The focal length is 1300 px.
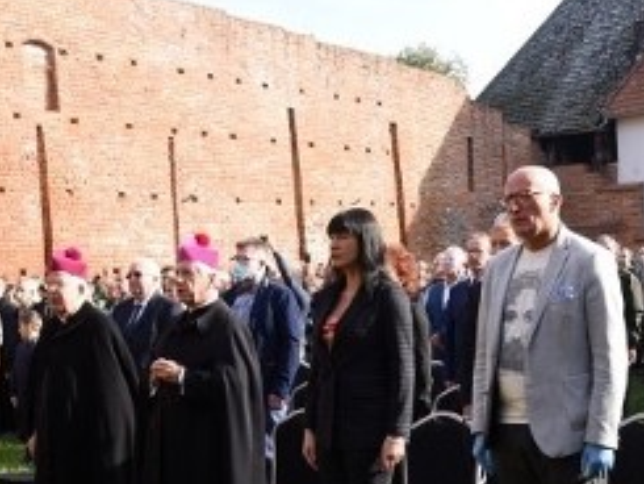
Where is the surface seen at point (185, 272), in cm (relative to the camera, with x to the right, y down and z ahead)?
(-70, 16, 681)

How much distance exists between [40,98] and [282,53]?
22.9 feet

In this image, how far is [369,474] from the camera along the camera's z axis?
5.76 meters

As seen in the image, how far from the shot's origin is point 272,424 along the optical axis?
302 inches

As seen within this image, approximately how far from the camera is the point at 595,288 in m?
4.90

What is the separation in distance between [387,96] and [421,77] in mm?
1587

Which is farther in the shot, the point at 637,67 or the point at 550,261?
the point at 637,67

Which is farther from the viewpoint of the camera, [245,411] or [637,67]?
[637,67]

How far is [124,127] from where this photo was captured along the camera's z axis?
94.8 feet

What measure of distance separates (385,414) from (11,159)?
22182mm

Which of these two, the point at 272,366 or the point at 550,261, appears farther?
the point at 272,366

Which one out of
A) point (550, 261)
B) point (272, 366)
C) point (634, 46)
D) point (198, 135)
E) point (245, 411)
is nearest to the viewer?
point (550, 261)

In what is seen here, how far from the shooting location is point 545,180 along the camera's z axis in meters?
4.98

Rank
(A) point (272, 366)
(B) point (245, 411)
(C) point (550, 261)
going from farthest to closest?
(A) point (272, 366), (B) point (245, 411), (C) point (550, 261)

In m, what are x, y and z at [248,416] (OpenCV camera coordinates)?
(-0.38, 0.90, 6.67)

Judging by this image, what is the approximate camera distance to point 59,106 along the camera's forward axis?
2769cm

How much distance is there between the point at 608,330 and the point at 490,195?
31.8 metres

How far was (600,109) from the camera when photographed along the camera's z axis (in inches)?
1420

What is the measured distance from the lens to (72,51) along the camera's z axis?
1100 inches

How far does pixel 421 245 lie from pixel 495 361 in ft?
98.2

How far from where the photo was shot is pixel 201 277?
6790mm

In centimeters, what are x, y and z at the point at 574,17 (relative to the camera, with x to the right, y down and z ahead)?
(791, -702, 4054)

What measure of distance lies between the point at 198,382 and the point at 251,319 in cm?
203
